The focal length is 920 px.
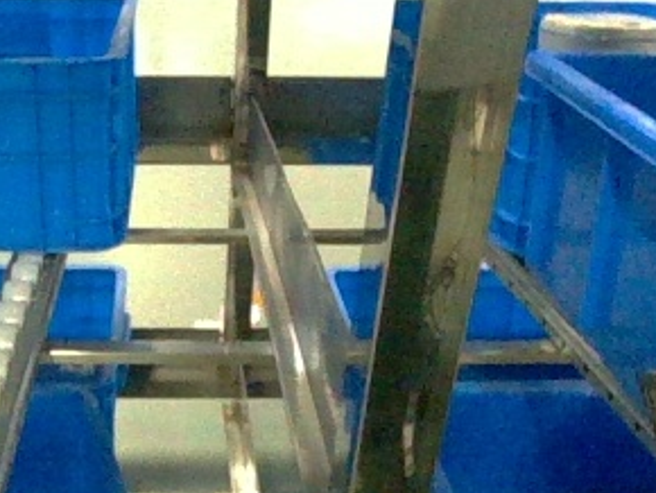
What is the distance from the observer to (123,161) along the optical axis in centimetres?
76.6

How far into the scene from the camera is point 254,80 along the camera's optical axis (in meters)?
1.09

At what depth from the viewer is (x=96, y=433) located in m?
0.96

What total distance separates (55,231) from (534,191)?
0.38 metres

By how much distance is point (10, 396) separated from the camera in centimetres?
57.5

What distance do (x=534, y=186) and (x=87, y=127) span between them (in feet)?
1.14

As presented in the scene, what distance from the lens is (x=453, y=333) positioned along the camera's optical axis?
38.5cm

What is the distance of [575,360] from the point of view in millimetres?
650

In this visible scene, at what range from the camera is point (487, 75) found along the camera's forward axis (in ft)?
1.04

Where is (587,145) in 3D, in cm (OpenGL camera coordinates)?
(16.9, 6.8, -62.7)

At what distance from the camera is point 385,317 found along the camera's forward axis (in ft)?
1.23

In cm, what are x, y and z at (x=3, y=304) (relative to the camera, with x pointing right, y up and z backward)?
(-24.0, -4.4, -65.3)

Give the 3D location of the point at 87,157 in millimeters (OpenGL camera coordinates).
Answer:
(-191, 71, -703)

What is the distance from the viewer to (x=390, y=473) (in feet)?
1.40
